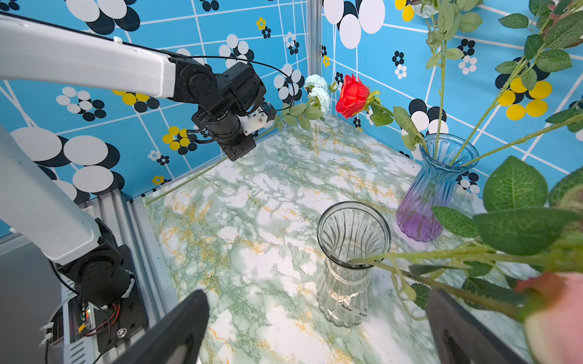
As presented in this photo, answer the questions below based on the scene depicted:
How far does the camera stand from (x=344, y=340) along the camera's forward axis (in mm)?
412

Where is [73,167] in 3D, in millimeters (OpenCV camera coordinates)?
(-532, -35, 615)

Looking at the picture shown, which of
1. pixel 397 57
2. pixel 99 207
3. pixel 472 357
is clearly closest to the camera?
pixel 472 357

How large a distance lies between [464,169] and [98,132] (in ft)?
2.644

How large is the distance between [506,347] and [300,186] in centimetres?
61.3

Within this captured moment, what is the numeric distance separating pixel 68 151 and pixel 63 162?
1.10 inches

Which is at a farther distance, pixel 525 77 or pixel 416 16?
pixel 416 16

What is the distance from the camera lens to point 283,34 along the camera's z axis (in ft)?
2.437

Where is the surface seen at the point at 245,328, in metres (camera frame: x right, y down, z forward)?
(-0.079, 0.245, 0.434)

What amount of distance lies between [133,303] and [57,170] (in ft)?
1.230

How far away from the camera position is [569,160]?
0.410 m

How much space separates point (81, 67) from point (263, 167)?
474 millimetres

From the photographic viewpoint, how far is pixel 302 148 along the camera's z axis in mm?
796

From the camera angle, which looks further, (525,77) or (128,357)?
(525,77)

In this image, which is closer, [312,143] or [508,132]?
[508,132]

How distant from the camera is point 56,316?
0.468m

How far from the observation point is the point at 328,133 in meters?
0.854

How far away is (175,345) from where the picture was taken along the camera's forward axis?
0.274ft

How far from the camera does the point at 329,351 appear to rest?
40.1cm

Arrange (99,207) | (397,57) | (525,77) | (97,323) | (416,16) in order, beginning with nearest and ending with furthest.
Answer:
1. (525,77)
2. (97,323)
3. (416,16)
4. (397,57)
5. (99,207)

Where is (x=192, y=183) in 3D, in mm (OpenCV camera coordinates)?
(-285, 1, 700)

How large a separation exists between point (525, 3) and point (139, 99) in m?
0.849

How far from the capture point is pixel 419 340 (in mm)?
401
